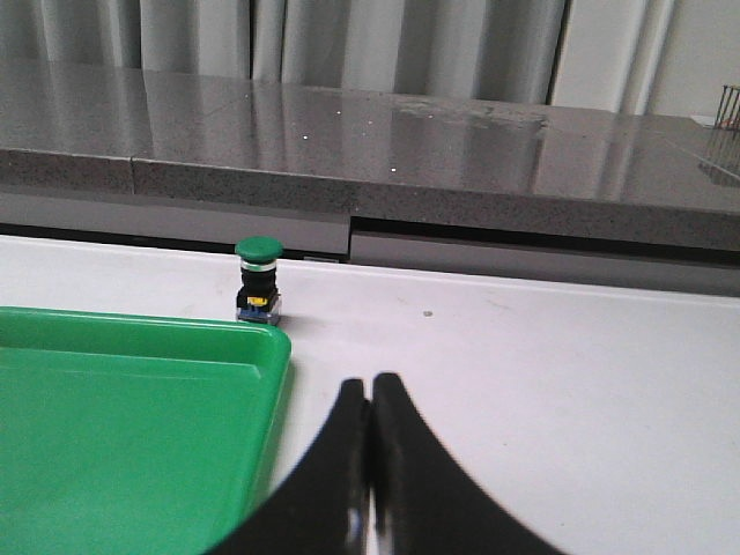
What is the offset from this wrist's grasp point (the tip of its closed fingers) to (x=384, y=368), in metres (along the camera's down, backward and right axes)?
(0.052, -0.343, 0.007)

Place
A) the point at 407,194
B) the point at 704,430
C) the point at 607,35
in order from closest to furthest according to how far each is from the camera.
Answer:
the point at 704,430, the point at 407,194, the point at 607,35

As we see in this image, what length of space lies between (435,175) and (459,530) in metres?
0.58

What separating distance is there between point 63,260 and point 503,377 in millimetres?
452

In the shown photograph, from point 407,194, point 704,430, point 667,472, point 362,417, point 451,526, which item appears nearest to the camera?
point 451,526

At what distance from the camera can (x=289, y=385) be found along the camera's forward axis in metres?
0.43

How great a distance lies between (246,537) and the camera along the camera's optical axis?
0.211 feet

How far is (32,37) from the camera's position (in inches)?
45.48

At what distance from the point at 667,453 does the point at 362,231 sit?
13.92 inches

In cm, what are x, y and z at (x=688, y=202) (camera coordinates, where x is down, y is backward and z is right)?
(-6.6, -60.1, 33.1)

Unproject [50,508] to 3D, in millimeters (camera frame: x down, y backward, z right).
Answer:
(135, -318, -180)

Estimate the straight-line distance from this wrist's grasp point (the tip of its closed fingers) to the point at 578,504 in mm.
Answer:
284

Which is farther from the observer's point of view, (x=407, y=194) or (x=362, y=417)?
(x=407, y=194)

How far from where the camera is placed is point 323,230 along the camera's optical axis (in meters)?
0.61

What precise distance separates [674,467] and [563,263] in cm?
27.8

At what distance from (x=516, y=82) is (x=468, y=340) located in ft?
2.70

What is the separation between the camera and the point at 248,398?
415 mm

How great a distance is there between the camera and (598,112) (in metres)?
1.12

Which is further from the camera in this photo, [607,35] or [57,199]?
[607,35]

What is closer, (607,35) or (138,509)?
(138,509)

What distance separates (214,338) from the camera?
0.45 m

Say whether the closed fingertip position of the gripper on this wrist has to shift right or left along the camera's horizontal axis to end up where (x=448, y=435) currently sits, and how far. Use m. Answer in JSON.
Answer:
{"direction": "right", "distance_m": 0.050}

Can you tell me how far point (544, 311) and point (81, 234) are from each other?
1.657 ft

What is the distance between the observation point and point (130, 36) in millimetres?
1123

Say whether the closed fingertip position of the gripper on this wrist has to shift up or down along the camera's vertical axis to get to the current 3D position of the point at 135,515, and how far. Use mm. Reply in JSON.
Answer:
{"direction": "down", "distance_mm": 108}

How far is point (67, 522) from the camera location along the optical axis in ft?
1.02

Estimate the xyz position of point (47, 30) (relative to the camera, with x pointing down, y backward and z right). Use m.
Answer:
(-0.457, -1.112, -0.636)
